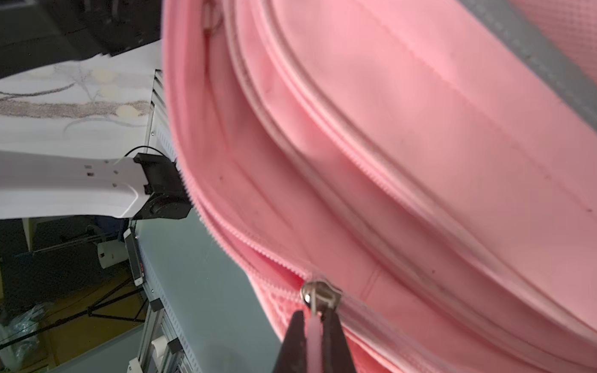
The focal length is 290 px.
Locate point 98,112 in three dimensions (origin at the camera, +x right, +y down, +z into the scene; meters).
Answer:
(-0.432, -0.152, 0.634)

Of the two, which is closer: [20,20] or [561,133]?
[561,133]

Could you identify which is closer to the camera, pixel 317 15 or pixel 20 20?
pixel 317 15

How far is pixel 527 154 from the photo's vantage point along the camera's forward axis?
7.6cm

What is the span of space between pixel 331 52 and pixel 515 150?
0.188 feet

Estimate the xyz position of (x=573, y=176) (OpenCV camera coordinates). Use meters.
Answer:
(0.075, -0.002, 0.075)

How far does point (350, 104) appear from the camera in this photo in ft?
0.28

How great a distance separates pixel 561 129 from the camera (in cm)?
7.0

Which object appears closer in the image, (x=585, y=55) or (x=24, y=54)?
(x=585, y=55)

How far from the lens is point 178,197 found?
44.6 centimetres

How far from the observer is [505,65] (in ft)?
0.23

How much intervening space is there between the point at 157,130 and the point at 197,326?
1.419ft

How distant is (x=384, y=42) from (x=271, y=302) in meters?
0.10

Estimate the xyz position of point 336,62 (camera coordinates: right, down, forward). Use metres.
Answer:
(0.012, -0.034, 0.083)

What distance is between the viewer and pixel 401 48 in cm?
7.6

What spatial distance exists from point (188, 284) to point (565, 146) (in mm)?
737

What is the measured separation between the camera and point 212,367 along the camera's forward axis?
2.234ft

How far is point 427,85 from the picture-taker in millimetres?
77

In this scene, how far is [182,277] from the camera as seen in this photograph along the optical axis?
2.344 feet

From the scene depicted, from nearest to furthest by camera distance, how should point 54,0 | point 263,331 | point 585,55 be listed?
point 585,55
point 54,0
point 263,331

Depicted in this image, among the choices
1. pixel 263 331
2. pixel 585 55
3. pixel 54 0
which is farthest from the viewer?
pixel 263 331

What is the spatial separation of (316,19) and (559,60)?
0.06 metres

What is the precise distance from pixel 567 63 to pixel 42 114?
771mm
